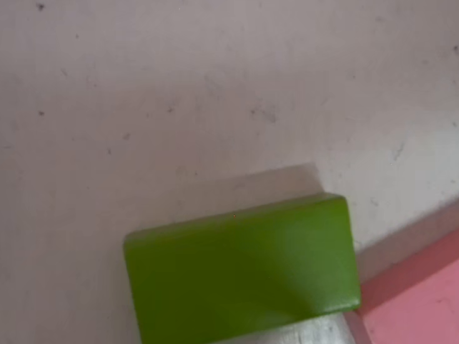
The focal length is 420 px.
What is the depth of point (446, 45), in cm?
12.2
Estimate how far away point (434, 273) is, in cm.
11.5
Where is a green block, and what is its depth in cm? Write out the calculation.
Position in the image: (259, 269)
Edges: (133, 297), (353, 251)
Apparent size = sqrt((353 - 133)^2 + (297 - 251)^2) = 225 px
True size ≈ 5.8 cm
Depth = focal length * true size / apparent size = 420 * 5.8 / 225 = 10.8 cm
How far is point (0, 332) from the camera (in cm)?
11.3
